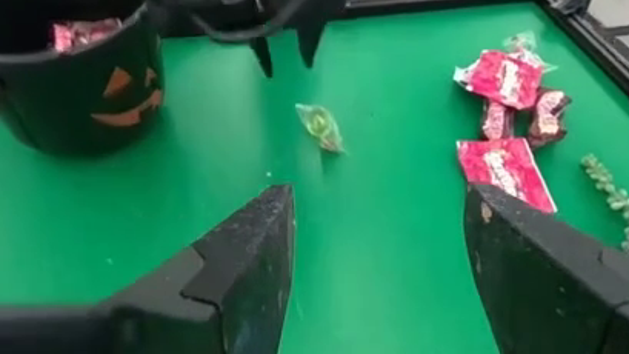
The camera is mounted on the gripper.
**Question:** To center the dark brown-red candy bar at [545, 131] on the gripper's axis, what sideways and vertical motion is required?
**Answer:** right by 200 mm, down by 120 mm

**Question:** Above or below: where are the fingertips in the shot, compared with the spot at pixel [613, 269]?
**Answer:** above

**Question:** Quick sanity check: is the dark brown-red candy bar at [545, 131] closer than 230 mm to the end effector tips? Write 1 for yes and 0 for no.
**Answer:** 0

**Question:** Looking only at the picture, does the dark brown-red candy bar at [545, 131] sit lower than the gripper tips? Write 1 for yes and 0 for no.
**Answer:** 0

